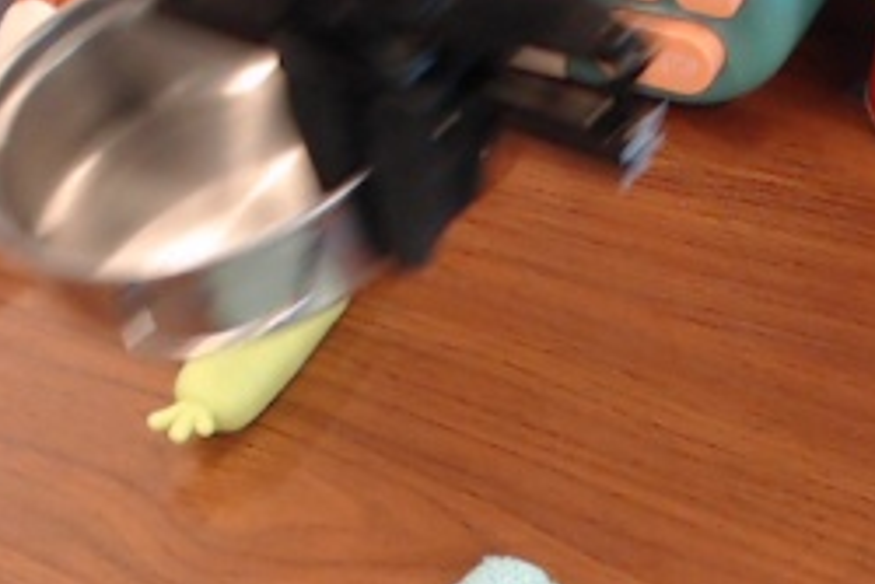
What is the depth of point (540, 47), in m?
0.36
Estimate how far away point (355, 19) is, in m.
0.37
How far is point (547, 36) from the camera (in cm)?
36.6
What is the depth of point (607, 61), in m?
0.36
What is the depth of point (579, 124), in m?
0.38
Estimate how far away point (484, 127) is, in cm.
38.9
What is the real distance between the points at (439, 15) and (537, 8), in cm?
1.7
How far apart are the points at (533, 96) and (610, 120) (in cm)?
1.6
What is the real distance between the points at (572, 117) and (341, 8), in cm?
4.5
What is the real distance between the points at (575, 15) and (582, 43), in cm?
0.7
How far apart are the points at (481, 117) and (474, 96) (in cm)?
0.5
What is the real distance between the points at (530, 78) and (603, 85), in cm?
2.0
